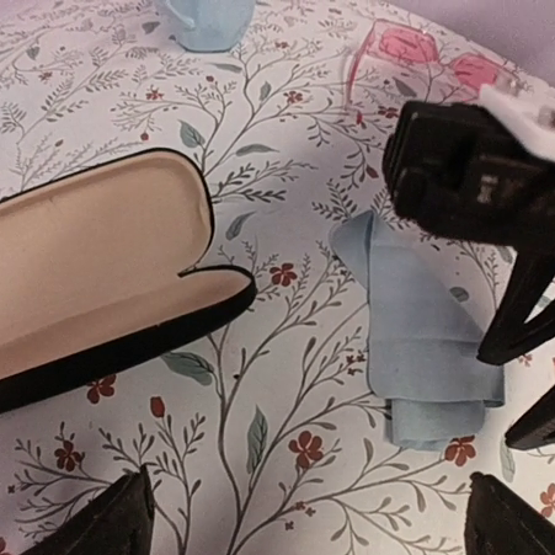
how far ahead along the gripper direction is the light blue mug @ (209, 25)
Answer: ~28.6 centimeters
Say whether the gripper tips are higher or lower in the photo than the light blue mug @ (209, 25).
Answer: lower
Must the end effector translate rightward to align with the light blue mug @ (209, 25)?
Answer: no
